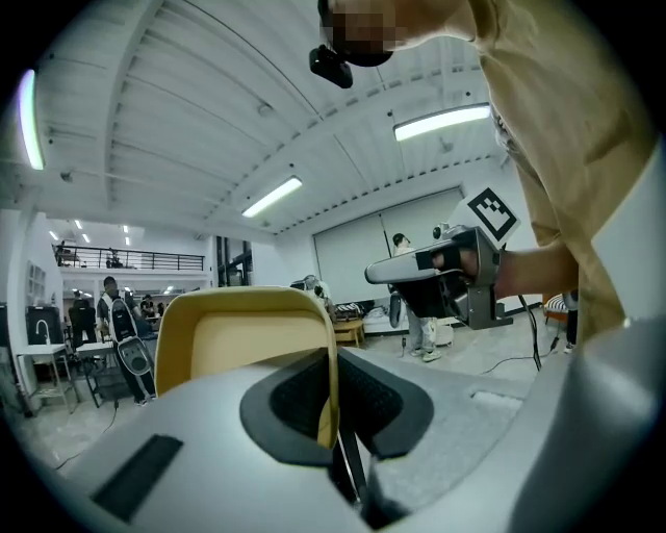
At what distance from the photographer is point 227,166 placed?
1.627 m

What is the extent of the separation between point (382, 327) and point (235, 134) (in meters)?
3.710

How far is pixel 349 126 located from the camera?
1.345 metres

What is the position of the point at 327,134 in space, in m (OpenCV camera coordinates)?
(-0.055, -1.431, 1.424)

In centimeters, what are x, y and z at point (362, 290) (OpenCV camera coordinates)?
(66.0, 55.2, 336.2)

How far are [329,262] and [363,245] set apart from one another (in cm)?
90.7

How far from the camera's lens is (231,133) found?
3.981 feet

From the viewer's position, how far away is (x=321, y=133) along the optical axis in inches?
55.79

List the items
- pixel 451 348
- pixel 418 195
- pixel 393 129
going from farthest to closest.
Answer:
pixel 418 195
pixel 451 348
pixel 393 129

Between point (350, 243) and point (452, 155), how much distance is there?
2.635m

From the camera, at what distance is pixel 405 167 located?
2.313 m

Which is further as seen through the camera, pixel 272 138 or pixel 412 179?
pixel 412 179

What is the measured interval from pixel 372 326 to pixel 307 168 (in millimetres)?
3036

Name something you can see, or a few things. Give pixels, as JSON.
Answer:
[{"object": "container", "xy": [251, 344]}]

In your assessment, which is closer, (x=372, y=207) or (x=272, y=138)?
(x=272, y=138)

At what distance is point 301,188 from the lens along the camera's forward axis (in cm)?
252.7

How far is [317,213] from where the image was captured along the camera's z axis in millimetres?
3607

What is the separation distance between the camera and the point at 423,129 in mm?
1190
